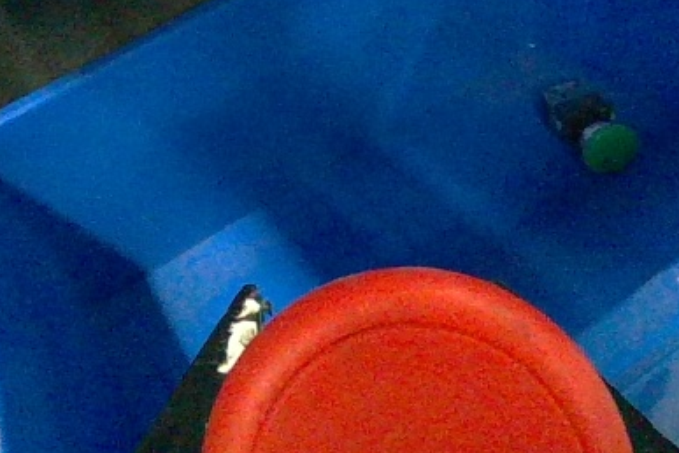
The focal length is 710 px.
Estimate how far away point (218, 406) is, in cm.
6.3
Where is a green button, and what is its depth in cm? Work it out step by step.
Location: (607, 141)
Opposite edges: (581, 148), (637, 148)
Apparent size = 637 - 581 = 56 px
Actual size ~ 3.8 cm
Distance = focal length * actual size / apparent size = 710 * 3.8 / 56 = 48.2 cm
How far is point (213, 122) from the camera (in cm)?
49.8
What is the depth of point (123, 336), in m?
0.489
